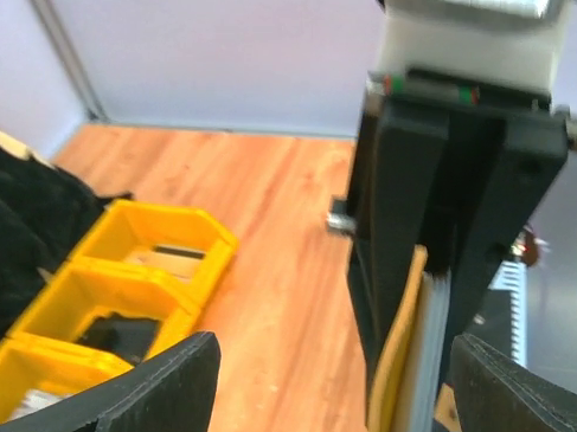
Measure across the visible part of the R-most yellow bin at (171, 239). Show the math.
Actual span ≈ 18.9 cm
Edges: (98, 220), (226, 268)
Span in the image = √((226 − 98)² + (268 − 220)²) = 137 px
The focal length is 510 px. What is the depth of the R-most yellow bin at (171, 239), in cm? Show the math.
Depth = focal length × actual span / span in the image = 510 × 18.9 / 137 = 70.4 cm
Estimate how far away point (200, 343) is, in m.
0.143
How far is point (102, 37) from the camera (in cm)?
94.1
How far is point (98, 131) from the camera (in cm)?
99.0
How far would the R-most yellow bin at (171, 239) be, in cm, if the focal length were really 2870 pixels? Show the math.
Depth = focal length × actual span / span in the image = 2870 × 18.9 / 137 = 395.9 cm
